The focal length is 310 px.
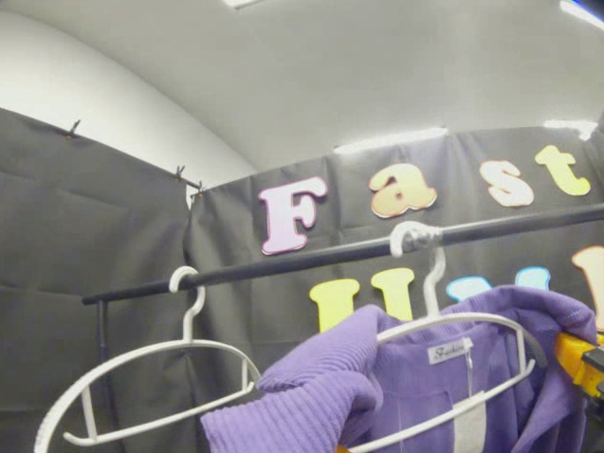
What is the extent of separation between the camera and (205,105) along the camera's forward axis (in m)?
2.469

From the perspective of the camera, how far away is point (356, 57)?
79.73 inches

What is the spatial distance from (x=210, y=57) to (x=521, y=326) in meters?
2.531

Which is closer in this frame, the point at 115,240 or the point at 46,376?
the point at 46,376

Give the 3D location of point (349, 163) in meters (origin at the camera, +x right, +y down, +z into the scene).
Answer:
(0.206, -0.313, 1.281)

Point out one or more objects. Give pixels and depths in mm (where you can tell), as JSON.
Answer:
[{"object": "purple cardigan", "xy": [419, 391], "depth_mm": 206}, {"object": "black rail", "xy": [335, 256], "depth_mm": 290}, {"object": "white hanger", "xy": [461, 409]}, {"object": "empty hanger", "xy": [144, 394]}]

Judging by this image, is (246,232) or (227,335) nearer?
(227,335)

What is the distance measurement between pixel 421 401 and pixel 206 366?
939 millimetres

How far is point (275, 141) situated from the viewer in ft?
10.175

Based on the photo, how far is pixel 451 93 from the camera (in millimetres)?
2201

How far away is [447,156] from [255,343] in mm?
1081

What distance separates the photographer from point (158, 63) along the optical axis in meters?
1.884

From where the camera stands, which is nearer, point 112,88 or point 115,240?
point 115,240

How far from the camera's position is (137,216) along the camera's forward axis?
3.698 feet

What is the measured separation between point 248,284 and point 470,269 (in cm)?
77.5

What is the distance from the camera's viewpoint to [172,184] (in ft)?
4.658

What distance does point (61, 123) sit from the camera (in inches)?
40.70

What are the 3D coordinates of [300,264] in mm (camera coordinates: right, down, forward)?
(-2, 44, 302)
